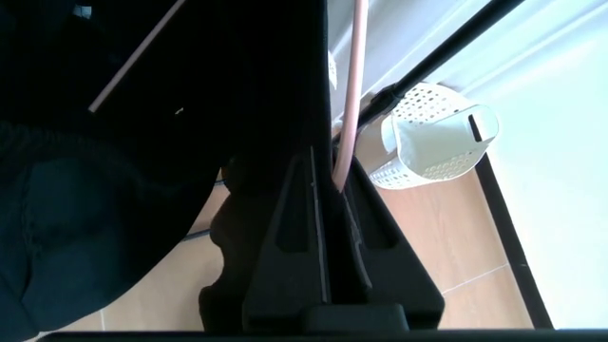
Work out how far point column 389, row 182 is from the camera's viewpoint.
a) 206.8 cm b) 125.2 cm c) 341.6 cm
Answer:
b)
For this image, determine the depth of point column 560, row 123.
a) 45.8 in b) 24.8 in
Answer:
a)
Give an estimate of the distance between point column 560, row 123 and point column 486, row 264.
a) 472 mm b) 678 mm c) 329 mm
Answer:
b)
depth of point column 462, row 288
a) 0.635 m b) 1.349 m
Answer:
b)
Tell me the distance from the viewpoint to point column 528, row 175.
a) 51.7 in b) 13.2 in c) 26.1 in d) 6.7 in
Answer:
a)
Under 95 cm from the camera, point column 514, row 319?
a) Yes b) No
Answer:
b)
